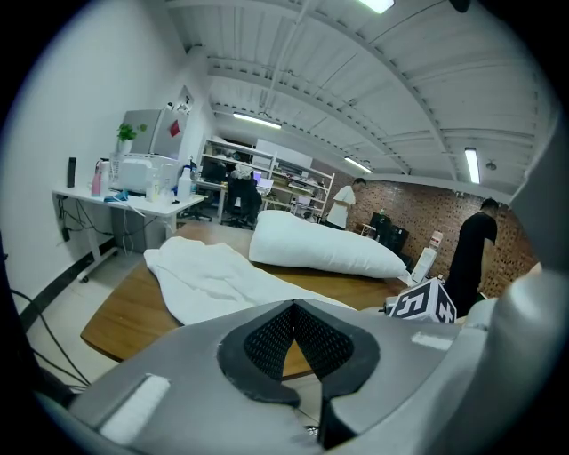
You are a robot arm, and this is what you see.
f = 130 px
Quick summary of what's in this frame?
A wide-angle gripper view of a wooden table holding white fabric and a stuffed pillow, in a workshop-like office with shelves, a side desk and two people standing in the background.
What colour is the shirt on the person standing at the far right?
It's black.
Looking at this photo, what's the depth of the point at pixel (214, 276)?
0.29 m
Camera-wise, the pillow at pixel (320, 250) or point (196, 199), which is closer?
The pillow at pixel (320, 250)
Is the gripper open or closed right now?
It's open, with a gap between the two black fingers.
